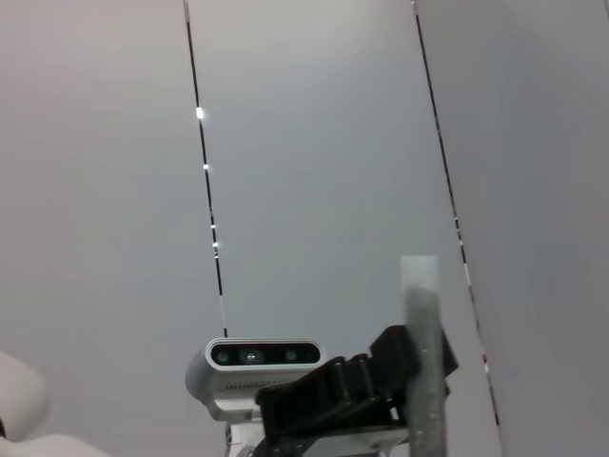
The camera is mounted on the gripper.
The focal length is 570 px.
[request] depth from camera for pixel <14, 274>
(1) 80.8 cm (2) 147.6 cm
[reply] (1) 80.8 cm
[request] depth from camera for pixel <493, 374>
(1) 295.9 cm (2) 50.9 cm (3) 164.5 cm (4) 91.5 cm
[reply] (4) 91.5 cm
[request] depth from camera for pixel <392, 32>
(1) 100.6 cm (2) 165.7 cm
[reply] (1) 100.6 cm
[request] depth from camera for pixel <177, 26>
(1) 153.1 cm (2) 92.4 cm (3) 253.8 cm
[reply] (2) 92.4 cm
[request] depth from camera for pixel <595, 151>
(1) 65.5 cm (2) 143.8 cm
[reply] (1) 65.5 cm
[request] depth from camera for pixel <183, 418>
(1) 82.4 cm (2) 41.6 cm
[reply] (1) 82.4 cm
